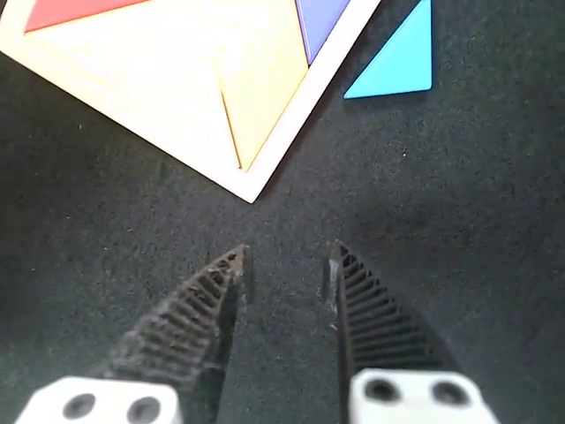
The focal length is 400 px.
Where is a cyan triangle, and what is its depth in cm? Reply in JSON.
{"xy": [399, 60], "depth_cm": 15.9}
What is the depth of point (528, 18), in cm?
16.2
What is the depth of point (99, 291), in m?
0.191
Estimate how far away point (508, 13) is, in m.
0.162
